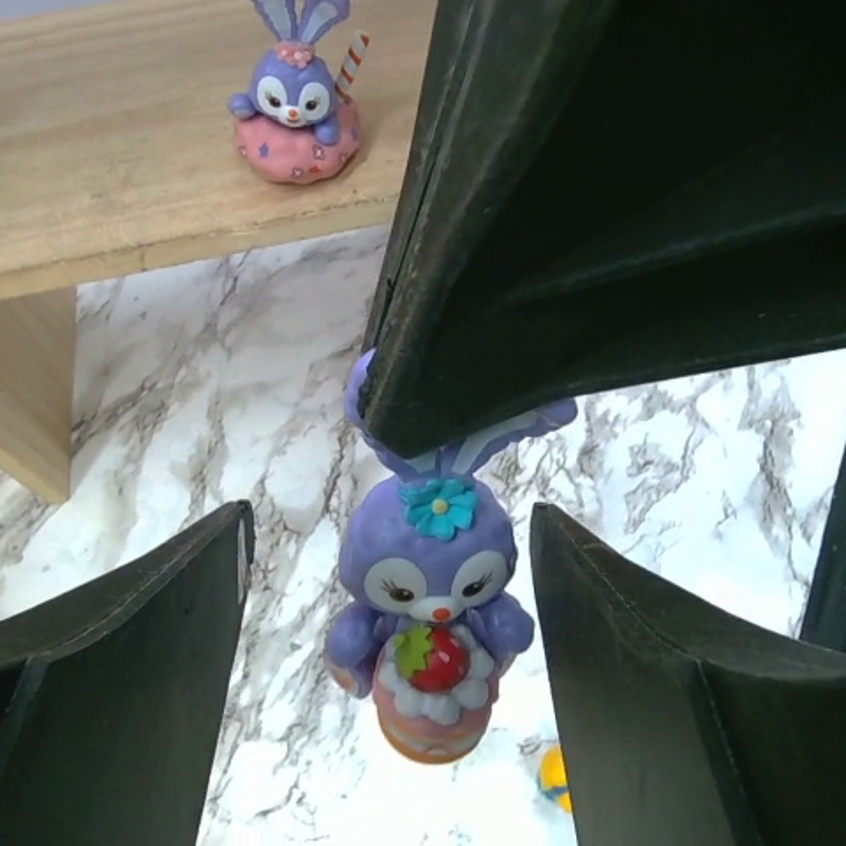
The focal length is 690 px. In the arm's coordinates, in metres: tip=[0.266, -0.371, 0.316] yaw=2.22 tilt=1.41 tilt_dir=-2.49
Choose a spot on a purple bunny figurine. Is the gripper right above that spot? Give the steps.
Purple bunny figurine: pixel (429, 617)
Going straight down, the gripper lands at: (389, 518)
Offset right in the image ≈ 0.009 m
Offset up in the image ≈ -0.022 m
Image right, in the arm's axes = (cos(yaw), sin(yaw)) = (cos(2.22), sin(2.22)) = (-0.605, 0.797)
Image up, in the arm's axes = (-sin(yaw), cos(yaw)) = (-0.797, -0.605)
Move = offset right × image right + offset up × image up = 0.009 × (-0.605, 0.797) + (-0.022) × (-0.797, -0.605) = (0.012, 0.020) m
Target = tip + move = (0.266, -0.371) + (0.012, 0.020) = (0.278, -0.351) m
Distance to move = √(0.012² + 0.020²) = 0.023 m
Lined up (within 0.02 m)? 0.023 ≥ 0.02, so no
